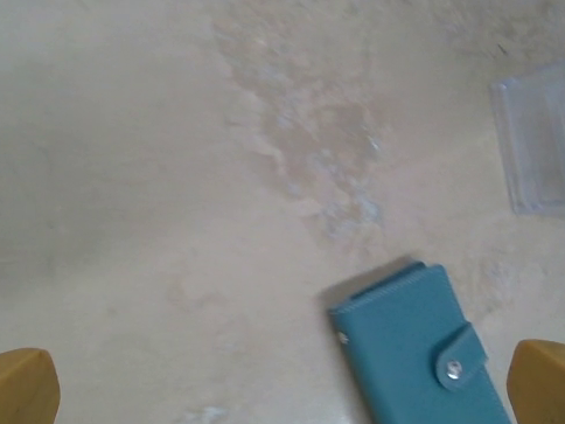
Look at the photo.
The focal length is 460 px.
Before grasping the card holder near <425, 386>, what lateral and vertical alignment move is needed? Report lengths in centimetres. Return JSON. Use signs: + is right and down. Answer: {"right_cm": 7.6, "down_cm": 11.7}
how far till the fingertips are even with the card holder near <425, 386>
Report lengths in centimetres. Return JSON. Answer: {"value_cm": 9.8}
